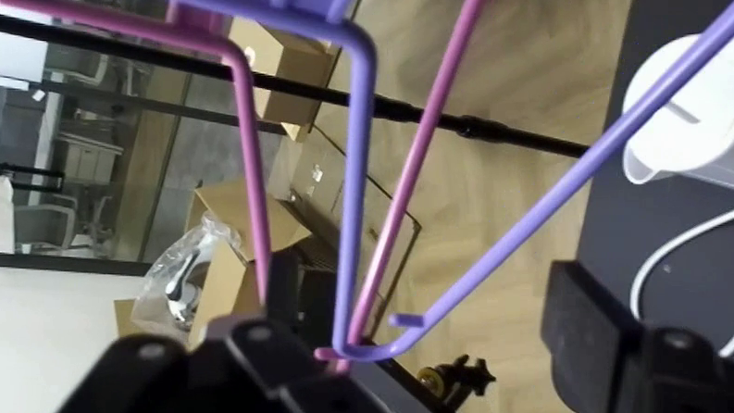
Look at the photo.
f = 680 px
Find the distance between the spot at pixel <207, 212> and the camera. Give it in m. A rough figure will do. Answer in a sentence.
Looking through the camera, the spot at pixel <207, 212> is about 3.07 metres away.

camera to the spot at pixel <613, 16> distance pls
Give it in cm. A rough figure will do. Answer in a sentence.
Along the camera's viewing axis, the spot at pixel <613, 16> is 190 centimetres out.

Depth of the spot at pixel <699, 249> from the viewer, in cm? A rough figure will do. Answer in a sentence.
Seen from the camera, the spot at pixel <699, 249> lies at a depth of 80 centimetres.

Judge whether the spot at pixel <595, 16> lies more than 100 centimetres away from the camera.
Yes

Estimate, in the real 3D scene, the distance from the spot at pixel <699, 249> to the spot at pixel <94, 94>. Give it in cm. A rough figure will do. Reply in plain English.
Straight-line distance, the spot at pixel <699, 249> to the spot at pixel <94, 94>: 375 centimetres.

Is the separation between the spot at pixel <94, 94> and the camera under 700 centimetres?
Yes

